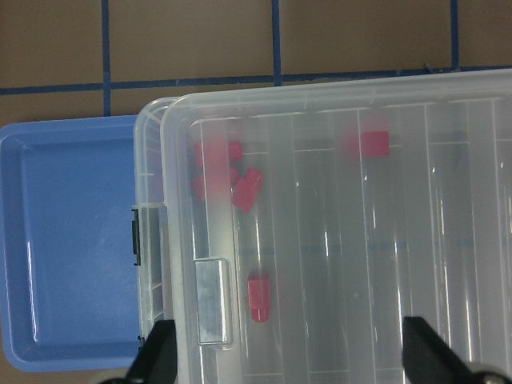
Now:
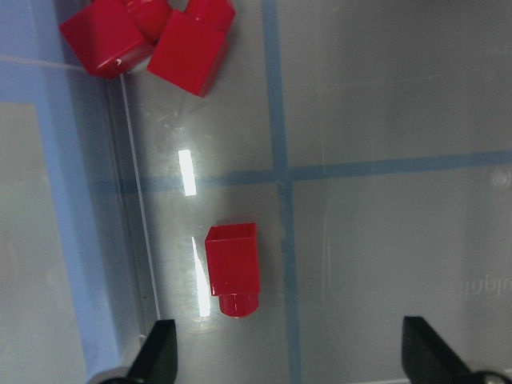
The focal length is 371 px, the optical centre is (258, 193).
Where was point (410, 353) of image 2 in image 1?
on the gripper
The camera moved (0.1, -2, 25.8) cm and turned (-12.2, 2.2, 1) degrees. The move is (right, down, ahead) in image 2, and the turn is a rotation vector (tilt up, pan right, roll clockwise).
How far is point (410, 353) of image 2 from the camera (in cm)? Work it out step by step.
In image 1: it moves with the camera, so can't triangulate
Depth ≈ 13.7 cm
